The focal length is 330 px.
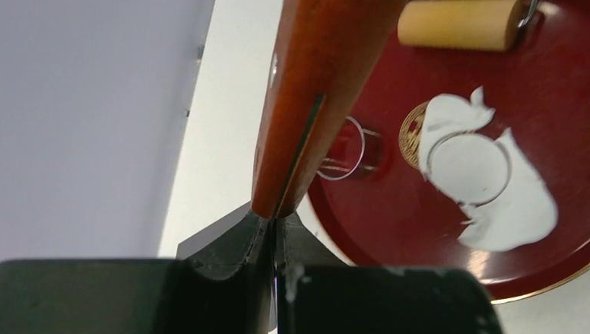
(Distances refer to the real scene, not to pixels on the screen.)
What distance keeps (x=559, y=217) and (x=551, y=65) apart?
0.396ft

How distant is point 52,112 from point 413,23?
0.534 meters

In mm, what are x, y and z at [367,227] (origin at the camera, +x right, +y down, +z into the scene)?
(78, 66, 359)

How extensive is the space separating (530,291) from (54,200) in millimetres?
652

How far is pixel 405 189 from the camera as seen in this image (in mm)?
336

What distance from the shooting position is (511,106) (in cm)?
28.1

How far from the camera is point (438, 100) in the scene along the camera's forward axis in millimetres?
320

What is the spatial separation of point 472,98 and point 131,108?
54.8cm

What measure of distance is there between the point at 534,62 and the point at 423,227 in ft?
0.558

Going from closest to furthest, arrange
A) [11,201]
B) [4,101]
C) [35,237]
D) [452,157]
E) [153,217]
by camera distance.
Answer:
[452,157] < [4,101] < [11,201] < [35,237] < [153,217]

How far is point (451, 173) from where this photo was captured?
30.5 cm

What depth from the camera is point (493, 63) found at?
29.3 centimetres

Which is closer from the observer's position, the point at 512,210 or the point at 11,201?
the point at 512,210

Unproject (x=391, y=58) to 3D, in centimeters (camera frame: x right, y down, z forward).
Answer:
(10.5, -11.9, 36.0)

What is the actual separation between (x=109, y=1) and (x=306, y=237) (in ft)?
1.957

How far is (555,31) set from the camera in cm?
26.6

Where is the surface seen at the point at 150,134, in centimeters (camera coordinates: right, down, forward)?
(-28.1, -6.4, 63.3)

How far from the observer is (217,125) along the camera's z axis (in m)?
0.566

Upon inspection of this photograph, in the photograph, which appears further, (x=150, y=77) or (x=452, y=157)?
(x=150, y=77)

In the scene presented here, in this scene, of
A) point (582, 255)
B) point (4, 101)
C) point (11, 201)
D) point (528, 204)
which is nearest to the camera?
point (582, 255)

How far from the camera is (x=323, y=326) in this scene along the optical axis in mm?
30

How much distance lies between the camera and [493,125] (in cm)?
28.8

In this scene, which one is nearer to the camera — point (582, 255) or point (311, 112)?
point (311, 112)
